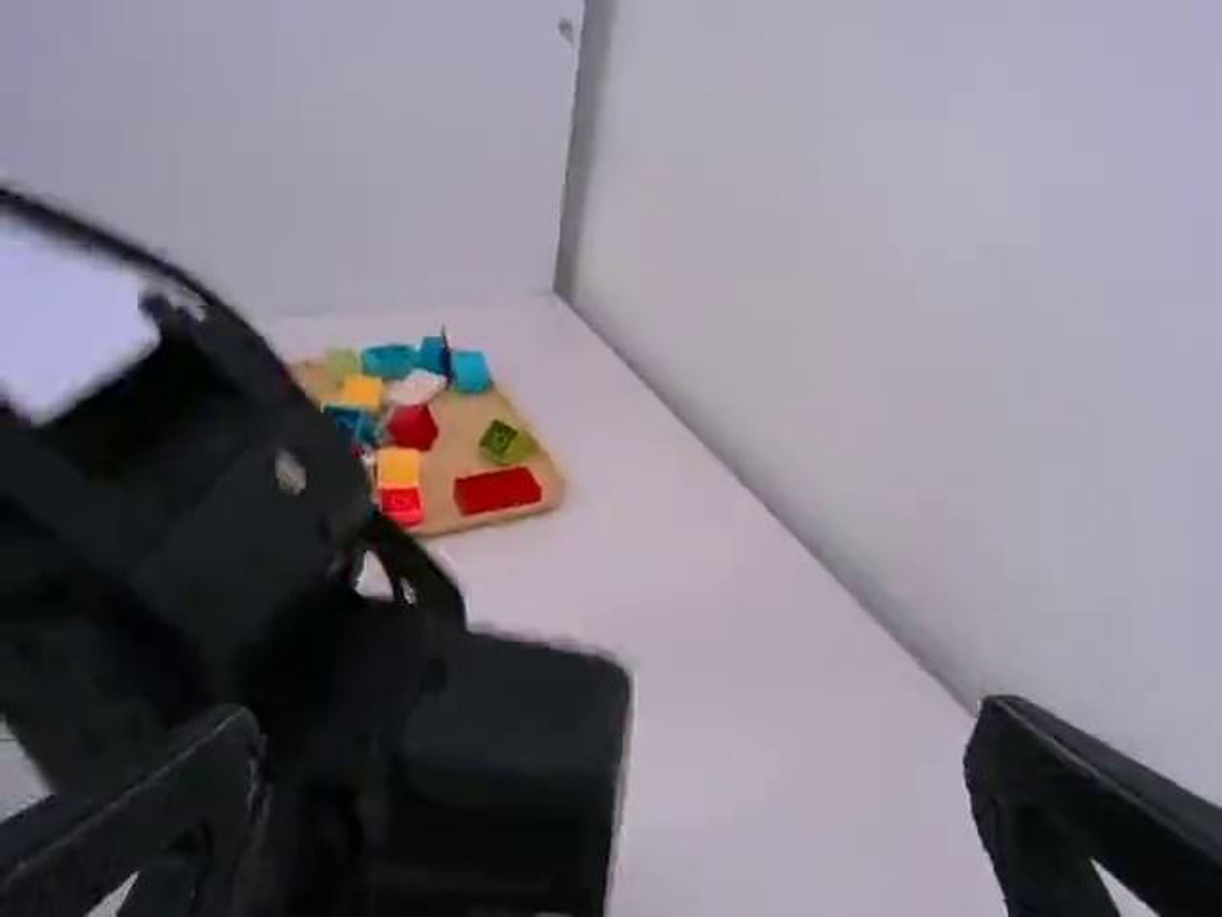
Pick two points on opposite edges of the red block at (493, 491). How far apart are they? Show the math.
Real span ≈ 6.7 cm
Opposite edges: (456, 498), (536, 483)
Apparent span = √((536 - 456)² + (498 - 483)²) = 81 px
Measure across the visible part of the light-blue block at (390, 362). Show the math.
Real span ≈ 5.1 cm
Opposite edges: (361, 362), (415, 362)
Apparent span = 415 - 361 = 54 px
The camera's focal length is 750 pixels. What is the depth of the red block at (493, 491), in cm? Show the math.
Distance from the camera = focal length × real span / apparent span = 750 × 6.7 / 81 = 62.0 cm
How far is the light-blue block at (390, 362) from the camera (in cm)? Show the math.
Distance from the camera = focal length × real span / apparent span = 750 × 5.1 / 54 = 70.8 cm
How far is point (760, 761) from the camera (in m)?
0.467
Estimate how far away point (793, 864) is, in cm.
41.7
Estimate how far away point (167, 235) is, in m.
0.734
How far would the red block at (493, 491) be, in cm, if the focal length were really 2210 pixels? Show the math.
Distance from the camera = focal length × real span / apparent span = 2210 × 6.7 / 81 = 182.8 cm
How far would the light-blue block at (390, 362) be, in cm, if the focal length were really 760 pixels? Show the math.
Distance from the camera = focal length × real span / apparent span = 760 × 5.1 / 54 = 71.8 cm
